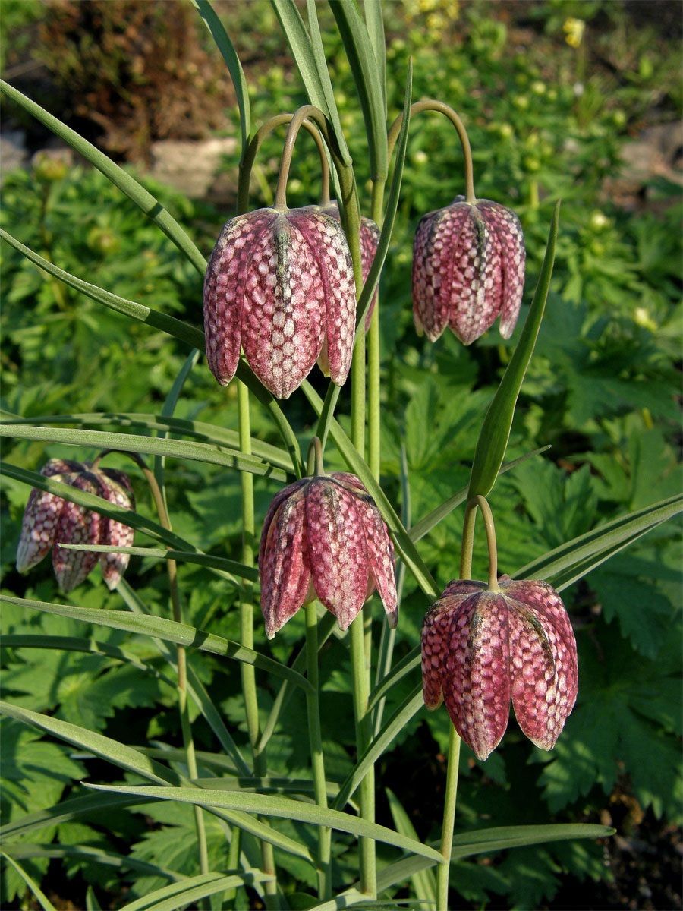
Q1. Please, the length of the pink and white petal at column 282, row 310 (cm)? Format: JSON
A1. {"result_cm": 3.6}

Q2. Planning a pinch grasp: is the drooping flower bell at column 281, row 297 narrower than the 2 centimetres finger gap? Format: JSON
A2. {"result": false}

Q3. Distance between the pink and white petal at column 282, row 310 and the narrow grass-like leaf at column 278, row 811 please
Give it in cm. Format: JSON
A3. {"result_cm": 10.5}

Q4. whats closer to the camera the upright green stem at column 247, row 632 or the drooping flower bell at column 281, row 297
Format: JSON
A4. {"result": "drooping flower bell"}

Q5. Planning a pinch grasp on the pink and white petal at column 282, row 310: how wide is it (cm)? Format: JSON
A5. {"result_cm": 1.6}

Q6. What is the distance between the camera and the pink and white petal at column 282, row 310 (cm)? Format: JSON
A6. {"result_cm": 23.9}

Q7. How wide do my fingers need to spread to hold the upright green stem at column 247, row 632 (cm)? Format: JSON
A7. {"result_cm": 0.3}

